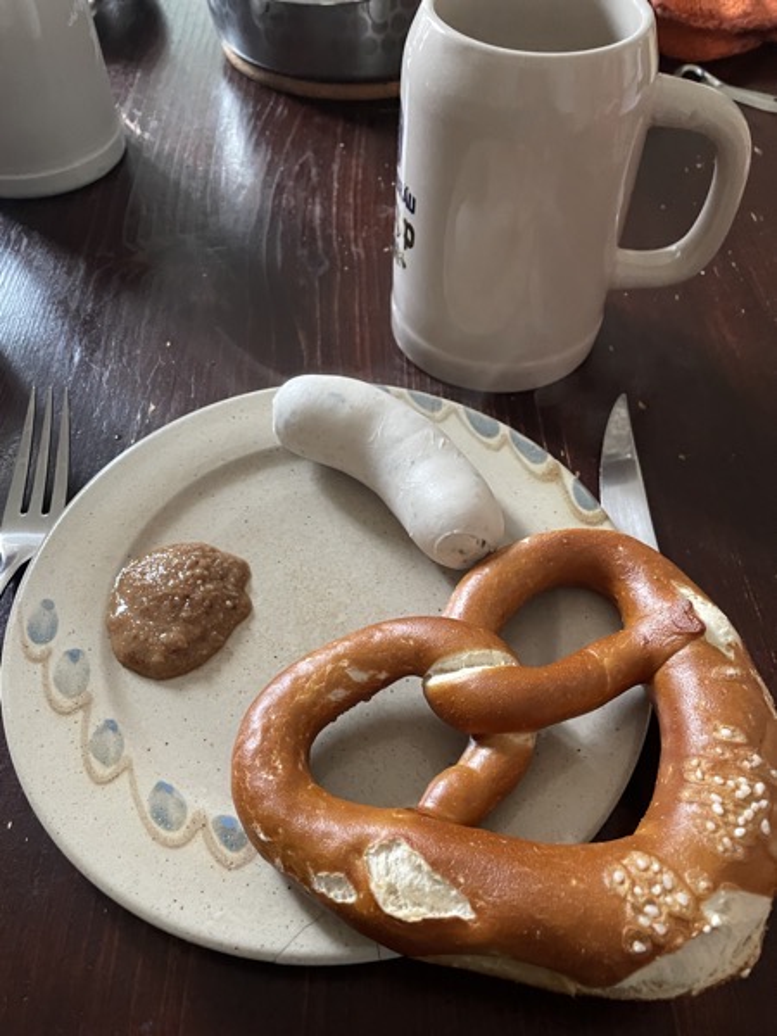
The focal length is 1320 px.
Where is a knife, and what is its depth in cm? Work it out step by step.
Pixel: (624, 477)
Endpoints: (619, 396), (634, 537)
Apparent span = √((634 - 619)² + (537 - 396)²) = 142 px
Physical span ≈ 5.8 cm
Depth = focal length · physical span / apparent span = 1320 · 5.8 / 142 = 53.9 cm
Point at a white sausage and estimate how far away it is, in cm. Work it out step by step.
Pixel: (392, 463)
Endpoints: (287, 382), (499, 543)
Apparent span = √((499 - 287)² + (543 - 382)²) = 266 px
Physical span ≈ 10.3 cm
Depth = focal length · physical span / apparent span = 1320 · 10.3 / 266 = 51.1 cm
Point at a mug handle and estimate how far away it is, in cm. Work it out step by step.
Pixel: (720, 192)
Endpoints: (665, 285), (717, 90)
Apparent span = √((717 - 665)² + (285 - 90)²) = 202 px
Physical span ≈ 8.1 cm
Depth = focal length · physical span / apparent span = 1320 · 8.1 / 202 = 52.9 cm
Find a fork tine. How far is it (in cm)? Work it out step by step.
Pixel: (42, 460)
Endpoints: (35, 513), (50, 391)
Apparent span = √((50 - 35)² + (513 - 391)²) = 123 px
Physical span ≈ 4.9 cm
Depth = focal length · physical span / apparent span = 1320 · 4.9 / 123 = 52.6 cm
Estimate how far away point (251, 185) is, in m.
0.69
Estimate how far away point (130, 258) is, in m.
0.65
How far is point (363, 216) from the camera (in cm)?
67.2
